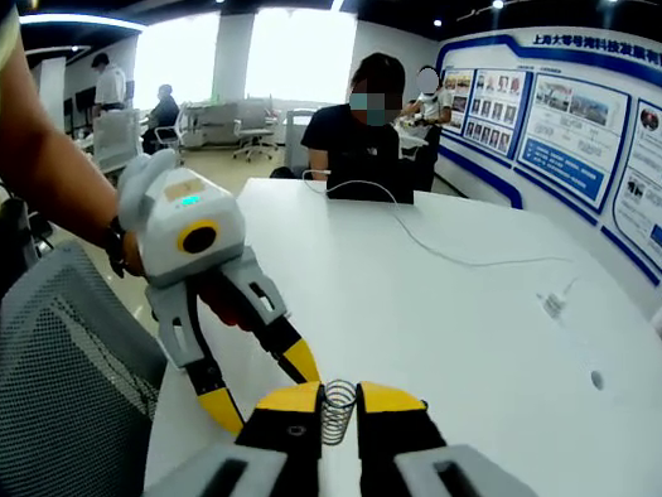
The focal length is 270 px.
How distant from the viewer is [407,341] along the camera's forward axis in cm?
29.4

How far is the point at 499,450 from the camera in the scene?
0.167 meters

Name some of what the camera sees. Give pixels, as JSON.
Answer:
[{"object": "spring", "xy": [337, 413]}]

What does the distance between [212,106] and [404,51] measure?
131.63 inches

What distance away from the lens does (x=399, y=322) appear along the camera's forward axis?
319 mm

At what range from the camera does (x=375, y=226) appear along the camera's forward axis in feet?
1.748

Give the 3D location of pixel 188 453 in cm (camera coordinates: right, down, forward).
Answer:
(-12.5, 17.2, 15.1)

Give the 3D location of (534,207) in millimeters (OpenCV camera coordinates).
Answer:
(1987, -428, 2036)

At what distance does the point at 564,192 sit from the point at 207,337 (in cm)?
264.1

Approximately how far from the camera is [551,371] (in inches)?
9.69

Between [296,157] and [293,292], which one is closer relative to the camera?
[293,292]

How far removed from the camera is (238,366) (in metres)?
0.241

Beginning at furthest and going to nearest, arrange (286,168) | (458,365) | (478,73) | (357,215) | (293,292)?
(478,73), (286,168), (357,215), (293,292), (458,365)

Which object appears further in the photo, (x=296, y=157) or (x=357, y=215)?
(x=296, y=157)

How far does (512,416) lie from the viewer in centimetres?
19.9

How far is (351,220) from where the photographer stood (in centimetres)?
54.7

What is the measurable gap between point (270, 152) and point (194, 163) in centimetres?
121.1

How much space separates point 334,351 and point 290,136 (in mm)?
1221
